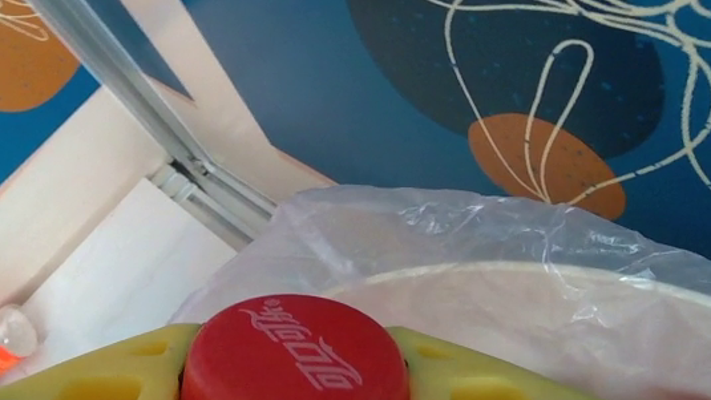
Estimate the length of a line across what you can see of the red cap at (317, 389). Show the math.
Physical size ≈ 3.0 cm
Edges: (182, 389), (408, 389)
Size in pixels = 408 − 182 = 226 px
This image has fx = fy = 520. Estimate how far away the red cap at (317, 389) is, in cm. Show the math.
Depth = focal length × physical size ÷ size in pixels = 520 × 3.0 ÷ 226 = 6.9 cm
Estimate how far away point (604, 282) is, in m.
0.129
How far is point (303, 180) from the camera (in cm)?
45.1
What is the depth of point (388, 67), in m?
0.215
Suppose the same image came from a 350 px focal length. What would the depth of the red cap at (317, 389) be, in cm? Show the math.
Depth = focal length × physical size ÷ size in pixels = 350 × 3.0 ÷ 226 = 4.6 cm
